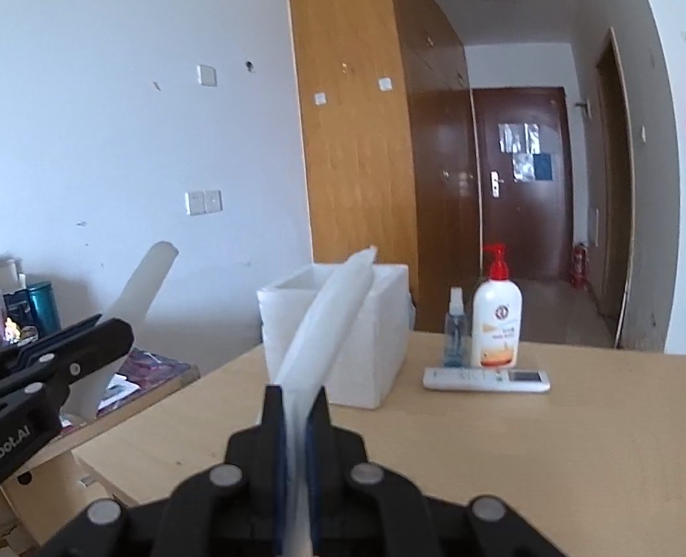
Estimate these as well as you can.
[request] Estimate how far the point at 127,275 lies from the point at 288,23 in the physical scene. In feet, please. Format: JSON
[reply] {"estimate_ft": 5.3}
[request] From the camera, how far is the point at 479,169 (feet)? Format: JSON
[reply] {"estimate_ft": 13.0}
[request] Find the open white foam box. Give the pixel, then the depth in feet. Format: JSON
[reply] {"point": [376, 334], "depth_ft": 1.6}
